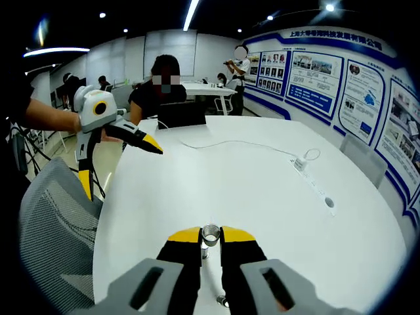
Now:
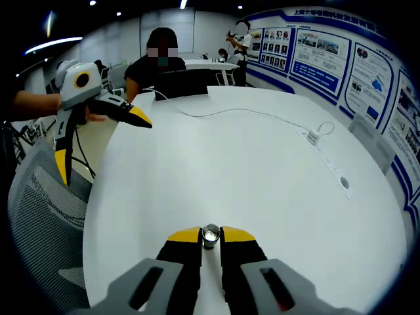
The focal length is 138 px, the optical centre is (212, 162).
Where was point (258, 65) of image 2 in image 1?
[255, 90]
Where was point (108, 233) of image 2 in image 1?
[120, 243]
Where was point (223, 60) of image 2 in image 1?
[222, 85]
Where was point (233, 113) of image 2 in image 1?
[228, 144]
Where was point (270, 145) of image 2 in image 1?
[259, 174]
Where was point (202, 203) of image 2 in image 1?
[200, 223]
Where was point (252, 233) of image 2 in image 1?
hidden
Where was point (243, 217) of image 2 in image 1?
hidden
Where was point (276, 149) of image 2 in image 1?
[264, 178]
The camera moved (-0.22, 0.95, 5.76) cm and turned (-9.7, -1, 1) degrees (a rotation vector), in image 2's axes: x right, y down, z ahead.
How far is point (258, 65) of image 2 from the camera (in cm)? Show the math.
In image 1: (255, 90)
Lens distortion: too large to triangulate
Depth by eye ≈ 287.7 cm
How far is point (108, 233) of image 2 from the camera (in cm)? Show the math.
In image 1: (120, 243)
Lens distortion: too large to triangulate
Depth by eye ≈ 14.9 cm
